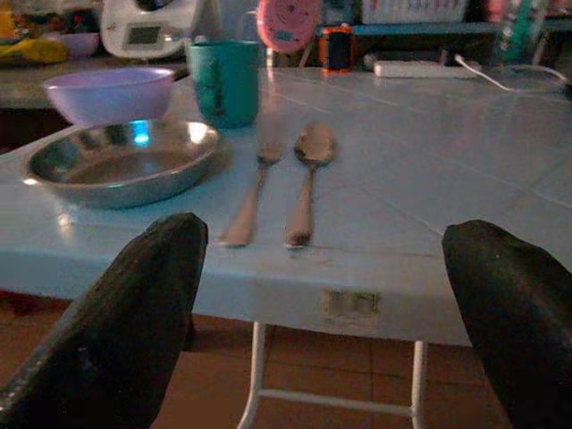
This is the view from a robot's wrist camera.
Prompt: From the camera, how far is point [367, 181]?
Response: around 29.9cm

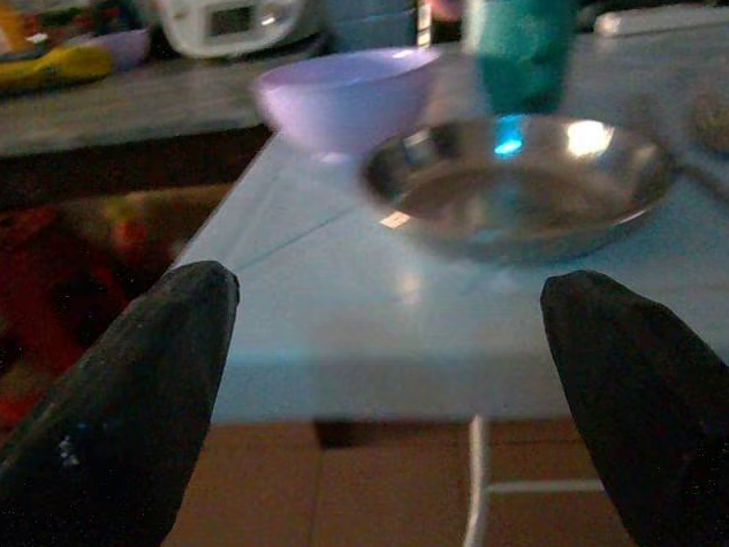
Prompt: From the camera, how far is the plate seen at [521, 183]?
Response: around 28.0cm

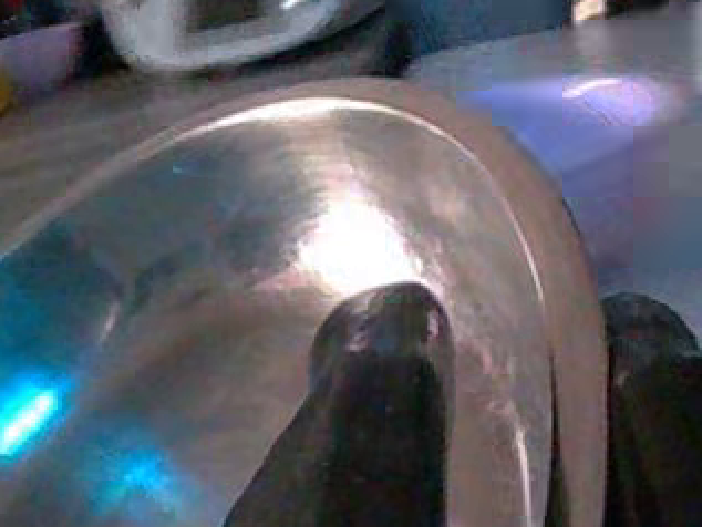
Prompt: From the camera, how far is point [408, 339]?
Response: around 8.4cm

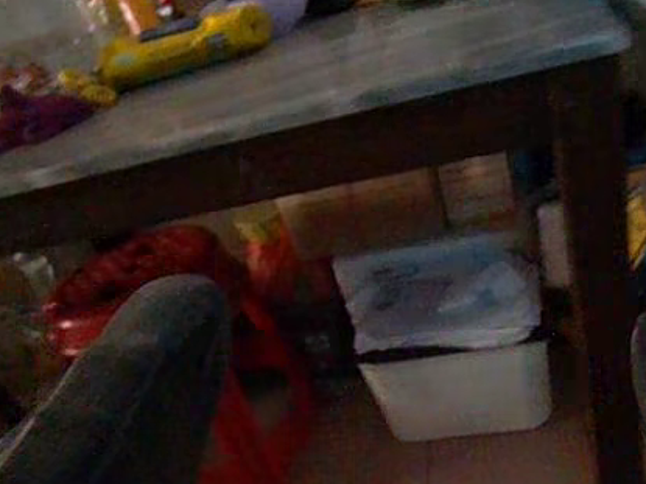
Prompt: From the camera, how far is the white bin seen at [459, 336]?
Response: around 94.5cm

